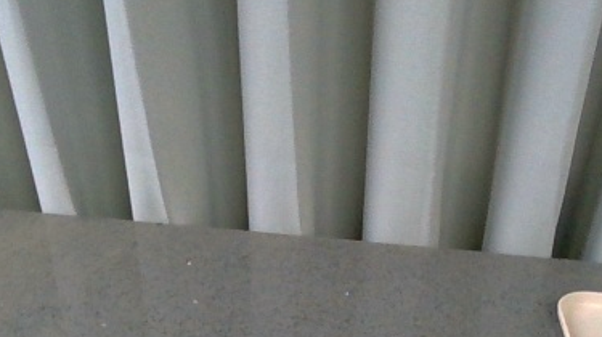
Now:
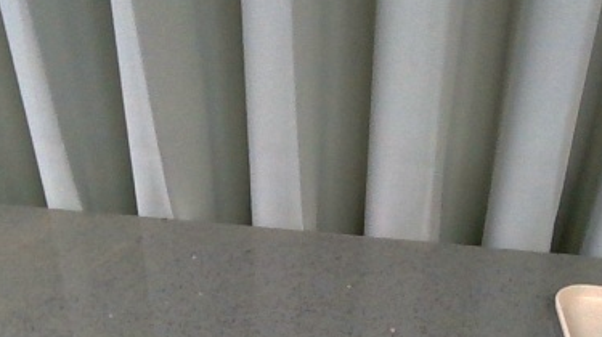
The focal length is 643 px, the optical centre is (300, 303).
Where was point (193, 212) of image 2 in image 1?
[189, 216]
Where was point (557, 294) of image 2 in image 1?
[560, 301]
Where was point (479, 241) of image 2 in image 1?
[479, 246]
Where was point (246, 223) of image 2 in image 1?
[242, 228]
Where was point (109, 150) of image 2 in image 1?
[103, 153]
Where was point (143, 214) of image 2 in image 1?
[138, 218]
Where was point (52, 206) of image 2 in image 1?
[45, 210]
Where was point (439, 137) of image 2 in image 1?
[438, 141]
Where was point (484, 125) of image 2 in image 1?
[484, 129]
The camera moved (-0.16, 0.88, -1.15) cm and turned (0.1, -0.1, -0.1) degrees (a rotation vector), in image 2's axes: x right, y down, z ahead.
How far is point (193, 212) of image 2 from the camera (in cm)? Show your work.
In image 1: (189, 216)
Lens distortion: small
With the camera's turn undone = (189, 216) rotated by (-0.1, 0.1, 0.1) degrees = (190, 217)
Parallax in y = 217 - 212 = 5 px, too small to triangulate
Estimated depth: about 75.1 cm
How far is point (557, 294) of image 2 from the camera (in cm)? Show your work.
In image 1: (560, 301)
Lens distortion: small
With the camera's turn undone = (560, 301) rotated by (-0.1, 0.1, 0.1) degrees = (561, 303)
Parallax in y = 303 - 294 = 9 px, too small to triangulate
Estimated depth: about 59.1 cm
